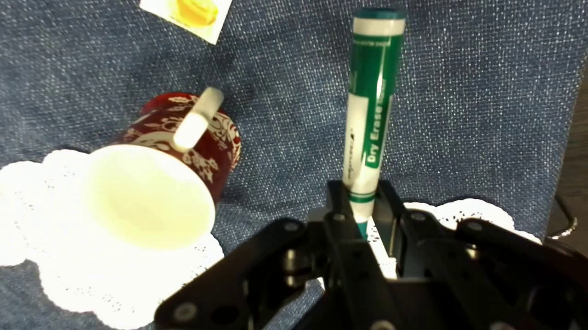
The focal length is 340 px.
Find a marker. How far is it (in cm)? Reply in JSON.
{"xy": [378, 23], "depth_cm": 11.5}
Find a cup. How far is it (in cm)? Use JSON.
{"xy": [156, 175], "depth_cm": 21.3}
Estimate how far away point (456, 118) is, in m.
0.280
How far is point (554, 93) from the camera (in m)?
0.266
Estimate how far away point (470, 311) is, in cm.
7.4
